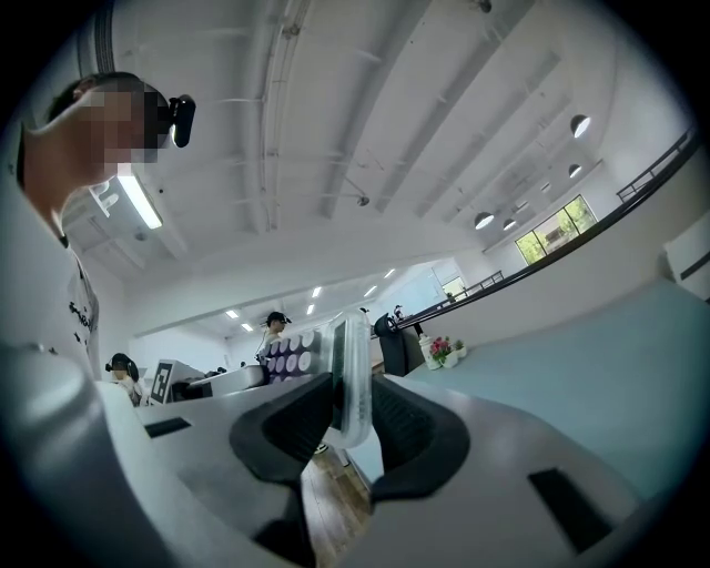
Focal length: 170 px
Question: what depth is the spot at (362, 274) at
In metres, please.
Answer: about 3.31 m

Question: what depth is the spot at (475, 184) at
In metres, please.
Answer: about 3.69 m

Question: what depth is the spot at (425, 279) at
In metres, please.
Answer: about 5.46 m

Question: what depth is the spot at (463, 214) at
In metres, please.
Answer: about 4.70 m

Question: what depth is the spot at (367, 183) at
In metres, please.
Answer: about 3.00 m

